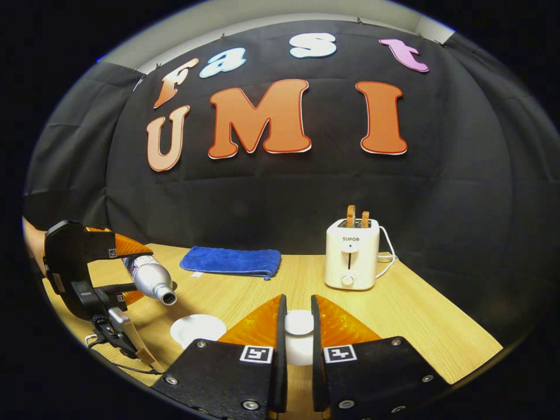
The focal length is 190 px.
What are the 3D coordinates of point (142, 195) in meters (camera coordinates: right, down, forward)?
(-0.709, -0.091, 0.759)

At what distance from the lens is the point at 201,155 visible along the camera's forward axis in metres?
0.648

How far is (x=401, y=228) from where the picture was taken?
0.535 metres

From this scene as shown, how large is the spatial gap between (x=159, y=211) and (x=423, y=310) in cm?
101.8

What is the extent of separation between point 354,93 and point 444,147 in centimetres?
38.0

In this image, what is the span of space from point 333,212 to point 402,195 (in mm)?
244

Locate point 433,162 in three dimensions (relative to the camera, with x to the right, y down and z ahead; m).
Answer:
(0.505, -0.188, 0.447)

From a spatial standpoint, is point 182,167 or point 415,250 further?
point 182,167

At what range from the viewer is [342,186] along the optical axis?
0.565 metres

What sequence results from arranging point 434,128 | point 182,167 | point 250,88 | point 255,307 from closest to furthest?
point 255,307 → point 434,128 → point 250,88 → point 182,167

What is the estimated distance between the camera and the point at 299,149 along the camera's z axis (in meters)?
0.568

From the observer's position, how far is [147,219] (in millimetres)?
779

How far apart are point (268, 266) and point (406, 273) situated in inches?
16.33

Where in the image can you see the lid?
(299, 322)

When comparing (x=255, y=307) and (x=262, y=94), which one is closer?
(x=255, y=307)

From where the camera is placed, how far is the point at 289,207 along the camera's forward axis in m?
0.621

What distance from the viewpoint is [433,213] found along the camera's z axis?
1.582ft

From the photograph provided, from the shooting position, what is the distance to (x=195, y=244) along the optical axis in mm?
744
